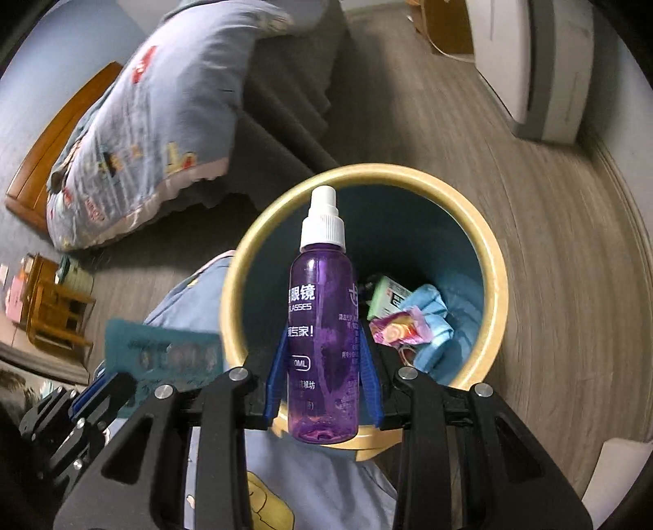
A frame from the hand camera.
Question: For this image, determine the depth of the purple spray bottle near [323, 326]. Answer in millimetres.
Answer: I'd estimate 100 mm.

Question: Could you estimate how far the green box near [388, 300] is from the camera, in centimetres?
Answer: 34.9 cm, roughly.

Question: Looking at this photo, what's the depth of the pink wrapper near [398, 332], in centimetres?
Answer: Its depth is about 30.2 cm.

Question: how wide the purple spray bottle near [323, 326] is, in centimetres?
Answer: Somewhere near 3.0 cm.

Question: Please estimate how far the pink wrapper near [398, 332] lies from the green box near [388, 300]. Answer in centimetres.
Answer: The distance is about 5.9 cm.

